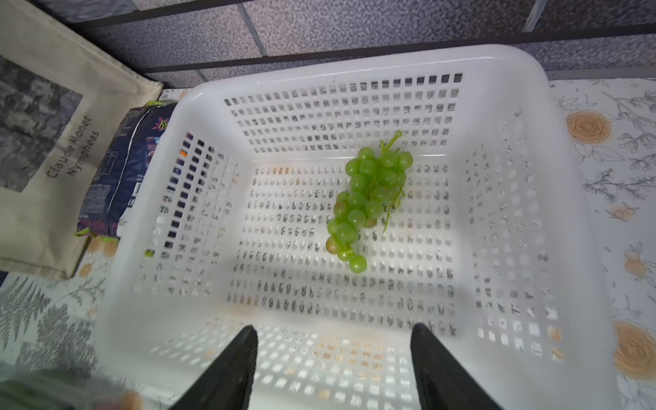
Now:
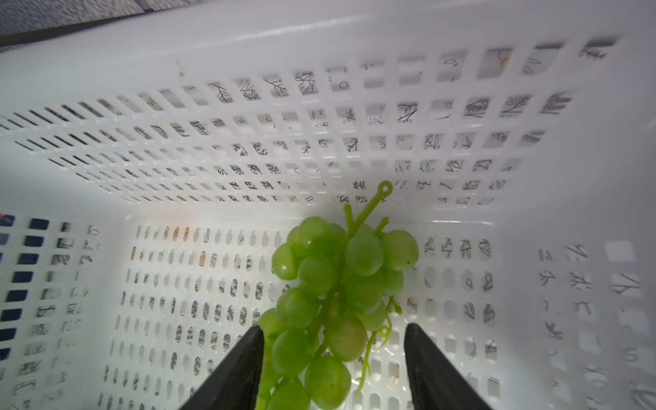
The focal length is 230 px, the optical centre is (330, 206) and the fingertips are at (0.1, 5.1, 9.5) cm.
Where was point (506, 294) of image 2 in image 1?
[454, 186]
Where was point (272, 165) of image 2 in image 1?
[343, 123]
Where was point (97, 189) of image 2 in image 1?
[246, 142]
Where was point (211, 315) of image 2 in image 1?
[304, 208]
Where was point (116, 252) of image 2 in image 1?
[246, 180]
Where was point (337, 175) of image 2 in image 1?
[369, 129]
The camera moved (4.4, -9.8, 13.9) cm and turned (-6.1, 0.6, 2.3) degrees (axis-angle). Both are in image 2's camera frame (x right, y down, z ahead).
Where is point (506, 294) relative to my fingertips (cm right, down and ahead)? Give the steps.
Match in image 1: (454, 186)
Lens distortion: small
Without the rotation = (454, 186) rotated by (6.1, -0.6, -2.3) degrees = (451, 156)
Disparity in y = 156 − 294 = -138 px
Pixels from centre = 156 − 206 = -50 px
Depth = (focal length × move down − pixels from centre × move ahead) ÷ disparity = (230 × (-9.8) − (-50) × 13.9) ÷ (-138) = (-2254 − (-695)) ÷ (-138) = -1559 ÷ (-138) = 11.3 cm
Right of the camera ≈ 8.7 cm
Down from the camera ≈ 4.0 cm
Offset = (right, down, depth) − fingertips = (8.7, 4.0, 11.3) − (0.1, 5.1, 9.5) = (8.6, -1.1, 1.8) cm
Between the fingers? no
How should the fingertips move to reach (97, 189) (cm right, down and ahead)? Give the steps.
Match in image 1: (246, 142)
Lens distortion: small
Without the rotation = (246, 142) rotated by (6.1, -0.6, -2.3) degrees = (237, 118)
Disparity in x = 237 − 97 = 140 px
Pixels from centre = 237 − 330 = -93 px
Depth = (focal length × move right − pixels from centre × move ahead) ÷ disparity = (230 × 4.4 − (-93) × 13.9) ÷ 140 = (1012 − (-1292.7)) ÷ 140 = 2304.7 ÷ 140 = 16.5 cm
Right of the camera = (x − centre x) × depth ÷ focal length = (97 − 330) × 16.5 ÷ 230 = -16.7 cm
Down from the camera = (y − centre y) × depth ÷ focal length = (189 − 206) × 16.5 ÷ 230 = -1.2 cm
Offset = (right, down, depth) − fingertips = (-16.7, -1.2, 16.5) − (0.1, 5.1, 9.5) = (-16.8, -6.3, 7.0) cm
Between the fingers? no
